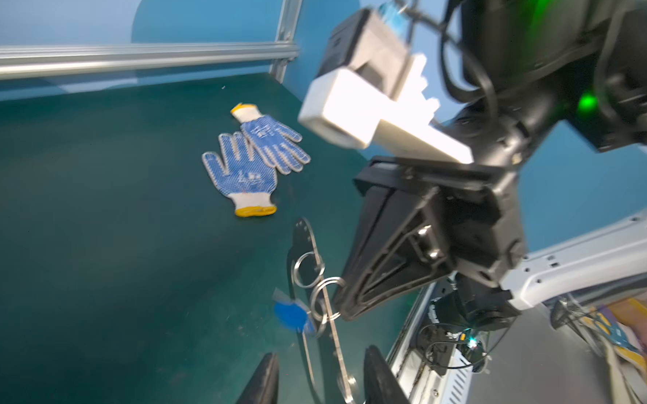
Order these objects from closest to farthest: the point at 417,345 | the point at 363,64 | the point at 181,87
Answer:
the point at 363,64, the point at 417,345, the point at 181,87

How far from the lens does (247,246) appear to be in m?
0.408

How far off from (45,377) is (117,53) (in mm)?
469

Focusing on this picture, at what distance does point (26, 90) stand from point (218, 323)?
491mm

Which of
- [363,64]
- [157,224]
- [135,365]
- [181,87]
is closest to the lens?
[363,64]

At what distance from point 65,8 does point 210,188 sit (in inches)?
13.08

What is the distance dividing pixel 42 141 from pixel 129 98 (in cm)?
17.0

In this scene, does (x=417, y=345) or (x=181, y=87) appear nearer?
(x=417, y=345)

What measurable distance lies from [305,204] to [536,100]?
1.340 ft

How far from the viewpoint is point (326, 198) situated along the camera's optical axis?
55.7 cm

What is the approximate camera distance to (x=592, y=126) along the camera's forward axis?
16.0cm

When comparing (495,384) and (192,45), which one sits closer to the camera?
(495,384)

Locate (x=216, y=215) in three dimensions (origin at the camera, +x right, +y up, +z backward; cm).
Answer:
(-18.7, -2.4, -42.1)

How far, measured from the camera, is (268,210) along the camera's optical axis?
460 mm

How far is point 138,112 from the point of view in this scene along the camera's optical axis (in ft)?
1.620

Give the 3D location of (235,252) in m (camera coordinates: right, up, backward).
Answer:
(-0.145, -0.080, -0.394)

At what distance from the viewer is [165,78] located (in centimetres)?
57.7

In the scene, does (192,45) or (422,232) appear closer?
(422,232)

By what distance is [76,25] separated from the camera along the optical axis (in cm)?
42.4

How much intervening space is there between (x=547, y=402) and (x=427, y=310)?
28.3 centimetres

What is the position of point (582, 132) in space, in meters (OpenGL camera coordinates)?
(0.165, 0.041, -0.165)

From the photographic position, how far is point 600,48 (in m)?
0.128

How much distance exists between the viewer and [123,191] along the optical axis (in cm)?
38.3
